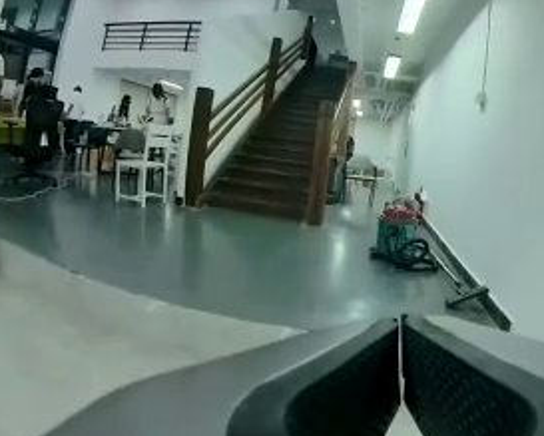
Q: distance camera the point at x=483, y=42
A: roughly 1.63 m
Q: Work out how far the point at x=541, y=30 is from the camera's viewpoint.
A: roughly 0.88 m
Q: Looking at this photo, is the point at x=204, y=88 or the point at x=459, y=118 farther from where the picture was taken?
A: the point at x=204, y=88
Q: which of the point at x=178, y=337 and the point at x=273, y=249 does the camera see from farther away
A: the point at x=273, y=249
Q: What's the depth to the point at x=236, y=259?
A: roughly 2.16 m
